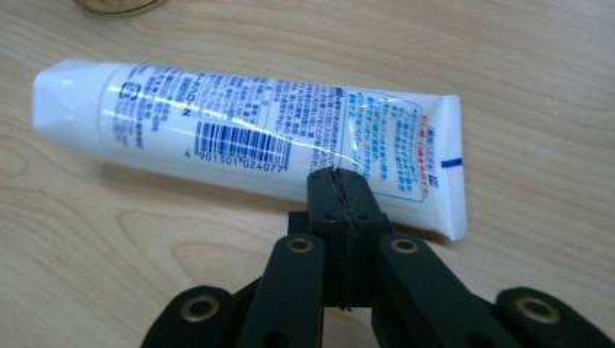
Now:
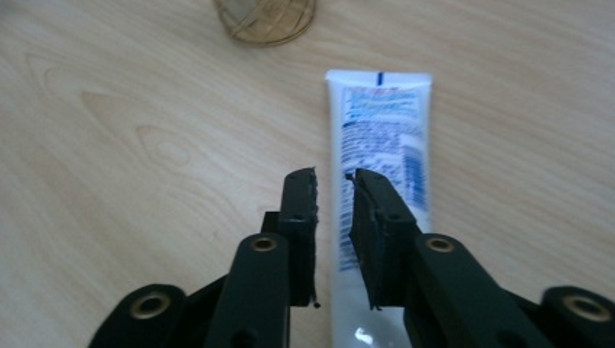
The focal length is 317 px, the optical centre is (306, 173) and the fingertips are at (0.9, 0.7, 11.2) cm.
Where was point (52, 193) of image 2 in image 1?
out of view
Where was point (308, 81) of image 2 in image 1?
[179, 52]
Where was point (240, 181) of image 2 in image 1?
[94, 186]
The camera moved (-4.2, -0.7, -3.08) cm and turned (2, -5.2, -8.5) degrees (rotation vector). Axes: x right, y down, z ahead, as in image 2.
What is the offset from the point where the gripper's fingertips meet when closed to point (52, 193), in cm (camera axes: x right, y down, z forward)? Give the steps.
Same point in image 1: out of view, so can't triangulate
Depth ≈ 17.8 cm
Right of the camera ≈ -14.5 cm
Down from the camera ≈ 1.1 cm
From the fingertips = (right, down, depth) - fingertips = (-14.5, 1.1, 17.8) - (0.9, 0.7, 11.2) = (-15.4, 0.4, 6.6) cm
Between the fingers? no
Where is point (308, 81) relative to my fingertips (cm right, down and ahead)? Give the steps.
Same point in image 1: (179, 52)
Lens distortion: small
With the camera's turn undone = (179, 52) rotated by (-2, 5.2, 8.5) degrees = (230, 53)
Shift in x = 230 - 308 = -78 px
Pixels from centre = 230 - 306 = -76 px
Depth = (focal length × move right - pixels from centre × move ahead) / shift = (317 × (-4.2) - (-76) × (-3.08)) / (-78) = (-1331.4 - 234.08) / (-78) = -1565.48 / (-78) = 20.1 cm
Right of the camera = (x - centre x) × depth / focal length = (308 - 306) × 20.1 / 317 = 0.1 cm
Down from the camera = (y - centre y) × depth / focal length = (81 - 173) × 20.1 / 317 = -5.8 cm
From the fingertips = (right, down, depth) - fingertips = (0.1, -5.8, 20.1) - (0.9, 0.7, 11.2) = (-0.8, -6.5, 8.9) cm
Between the fingers? no
